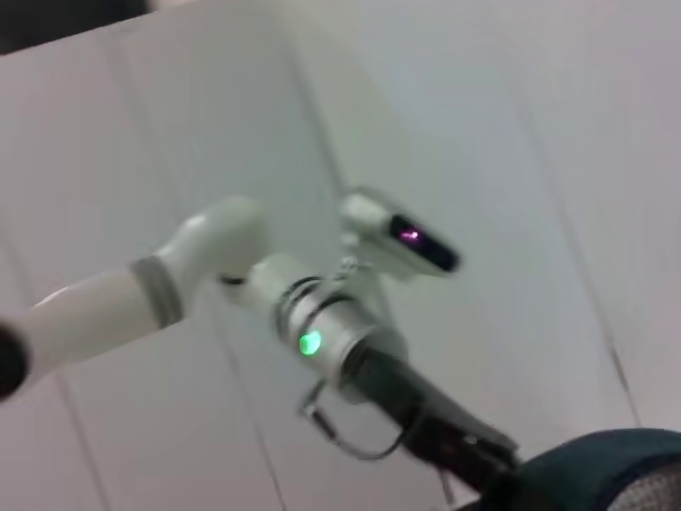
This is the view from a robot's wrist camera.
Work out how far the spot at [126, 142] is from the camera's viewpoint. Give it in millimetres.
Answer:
about 1213 mm
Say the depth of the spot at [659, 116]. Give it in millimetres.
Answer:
about 515 mm
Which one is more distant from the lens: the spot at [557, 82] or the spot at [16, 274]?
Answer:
the spot at [16, 274]
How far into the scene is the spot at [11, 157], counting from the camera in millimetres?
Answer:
about 1192 mm
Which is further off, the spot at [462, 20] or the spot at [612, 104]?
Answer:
the spot at [462, 20]
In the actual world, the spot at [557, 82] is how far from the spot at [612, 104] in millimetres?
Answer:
about 68 mm
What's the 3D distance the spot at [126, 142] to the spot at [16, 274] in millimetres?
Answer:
about 313 mm
